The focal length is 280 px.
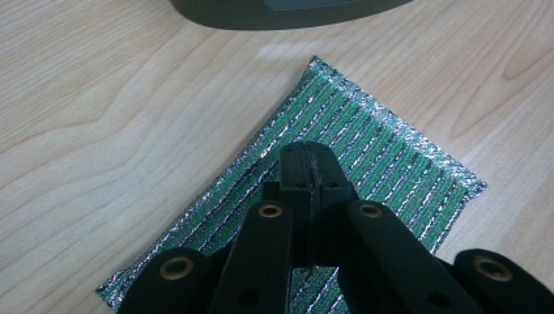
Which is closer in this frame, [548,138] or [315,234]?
[315,234]

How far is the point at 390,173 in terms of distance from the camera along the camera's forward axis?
115mm

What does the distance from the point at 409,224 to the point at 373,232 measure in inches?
2.62

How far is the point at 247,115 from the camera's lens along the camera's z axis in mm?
133

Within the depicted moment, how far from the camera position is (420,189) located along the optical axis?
128mm

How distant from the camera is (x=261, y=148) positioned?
0.13 m

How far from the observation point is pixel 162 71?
0.445ft

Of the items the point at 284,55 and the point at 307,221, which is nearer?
the point at 307,221

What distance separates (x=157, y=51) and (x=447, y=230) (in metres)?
0.16

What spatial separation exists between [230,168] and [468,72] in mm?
135

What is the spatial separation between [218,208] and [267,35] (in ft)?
0.30

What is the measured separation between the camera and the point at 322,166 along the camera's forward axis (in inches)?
3.59

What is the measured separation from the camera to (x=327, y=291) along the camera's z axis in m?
0.10

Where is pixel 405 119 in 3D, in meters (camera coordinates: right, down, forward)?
(0.063, -0.018, 0.138)

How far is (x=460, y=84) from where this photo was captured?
148mm

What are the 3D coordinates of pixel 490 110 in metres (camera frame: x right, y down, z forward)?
(0.110, -0.024, 0.145)

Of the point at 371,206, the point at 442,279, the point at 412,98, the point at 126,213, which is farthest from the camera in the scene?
the point at 412,98

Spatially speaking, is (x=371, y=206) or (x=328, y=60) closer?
(x=371, y=206)

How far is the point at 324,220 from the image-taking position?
3.24 inches

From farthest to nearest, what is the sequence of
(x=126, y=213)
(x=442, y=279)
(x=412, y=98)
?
1. (x=412, y=98)
2. (x=126, y=213)
3. (x=442, y=279)

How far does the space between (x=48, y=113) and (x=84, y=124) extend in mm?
17

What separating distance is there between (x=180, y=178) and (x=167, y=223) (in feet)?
0.06

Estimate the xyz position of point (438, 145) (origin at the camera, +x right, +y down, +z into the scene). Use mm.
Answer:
(77, -5, 135)
